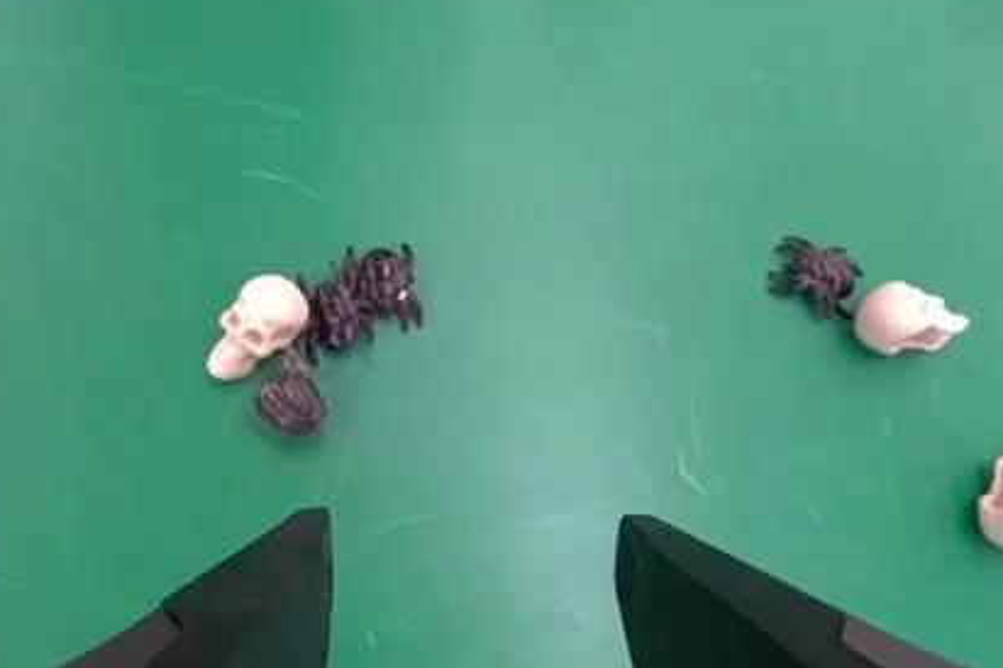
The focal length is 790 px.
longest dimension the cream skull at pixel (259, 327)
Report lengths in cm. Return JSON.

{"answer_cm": 3.7}

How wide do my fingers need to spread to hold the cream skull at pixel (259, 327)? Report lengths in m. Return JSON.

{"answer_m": 0.019}

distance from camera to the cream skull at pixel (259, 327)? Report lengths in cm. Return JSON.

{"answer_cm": 22.9}

